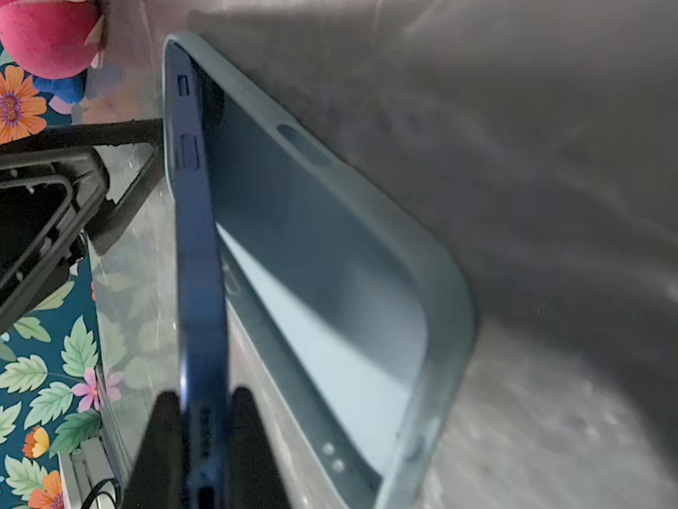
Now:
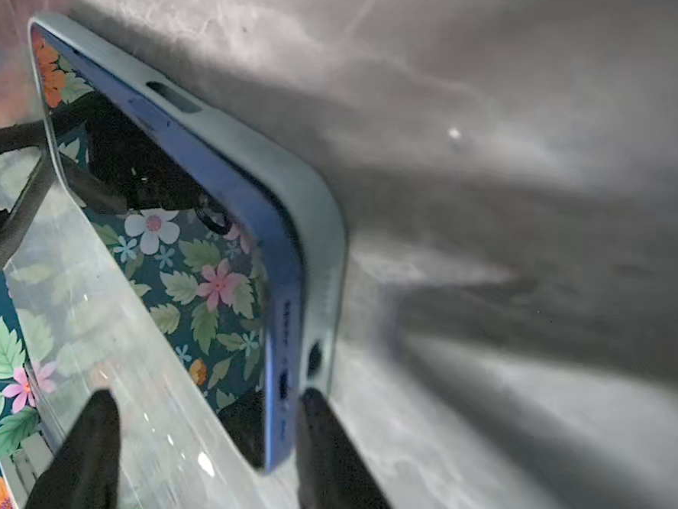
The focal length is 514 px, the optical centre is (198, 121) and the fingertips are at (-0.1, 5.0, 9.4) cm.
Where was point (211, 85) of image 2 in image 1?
[361, 160]
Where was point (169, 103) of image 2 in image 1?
[299, 152]
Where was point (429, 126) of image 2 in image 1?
[638, 274]
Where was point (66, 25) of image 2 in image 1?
[211, 60]
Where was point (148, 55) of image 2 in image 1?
[292, 110]
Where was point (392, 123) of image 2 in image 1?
[581, 252]
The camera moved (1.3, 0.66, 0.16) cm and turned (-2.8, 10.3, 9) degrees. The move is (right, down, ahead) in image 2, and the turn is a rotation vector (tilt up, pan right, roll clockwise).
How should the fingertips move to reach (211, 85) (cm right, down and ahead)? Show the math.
In image 1: (361, 160)
Lens distortion: small
With the camera's turn undone = (361, 160) rotated by (2.8, -10.3, -9) degrees = (266, 116)
Shift in x = 266 - 211 = 55 px
Pixels from centre = 266 - 198 = 68 px
Depth = (focal length * move right - pixels from centre * move ahead) / shift = (514 * 1.3 - 68 * 0.16) / 55 = (668.2 - 10.88) / 55 = 657.32 / 55 = 12.0 cm
Right of the camera = (x - centre x) * depth / focal length = (211 - 198) * 12.0 / 514 = 0.3 cm
Down from the camera = (y - centre y) * depth / focal length = (85 - 121) * 12.0 / 514 = -0.8 cm
From the fingertips = (right, down, depth) - fingertips = (0.3, -0.8, 12.0) - (-0.1, 5.0, 9.4) = (0.4, -5.8, 2.6) cm
Between the fingers? no
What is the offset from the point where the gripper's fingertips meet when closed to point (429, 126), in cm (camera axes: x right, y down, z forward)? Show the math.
In image 1: (638, 274)
Lens distortion: small
With the camera's turn undone = (638, 274) rotated by (2.8, -10.3, -9) degrees = (508, 176)
Shift in x = 508 - 429 = 79 px
Pixels from centre = 508 - 198 = 310 px
Depth = (focal length * move right - pixels from centre * move ahead) / shift = (514 * 1.3 - 310 * 0.16) / 79 = (668.2 - 49.6) / 79 = 618.6 / 79 = 7.8 cm
Right of the camera = (x - centre x) * depth / focal length = (429 - 198) * 7.8 / 514 = 3.5 cm
Down from the camera = (y - centre y) * depth / focal length = (126 - 121) * 7.8 / 514 = 0.1 cm
From the fingertips = (right, down, depth) - fingertips = (3.5, 0.1, 7.8) - (-0.1, 5.0, 9.4) = (3.6, -4.9, -1.6) cm
Between the fingers? no
